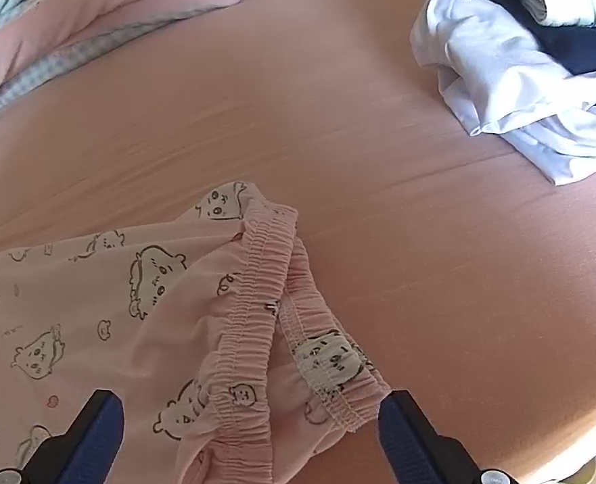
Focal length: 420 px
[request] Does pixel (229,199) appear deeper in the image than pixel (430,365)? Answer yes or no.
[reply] yes
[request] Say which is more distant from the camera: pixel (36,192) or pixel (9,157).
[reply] pixel (9,157)
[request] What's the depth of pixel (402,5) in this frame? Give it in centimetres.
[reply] approximately 49.7 cm
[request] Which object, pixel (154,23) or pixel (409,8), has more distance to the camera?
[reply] pixel (154,23)
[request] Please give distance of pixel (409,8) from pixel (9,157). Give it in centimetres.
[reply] approximately 63.5 cm
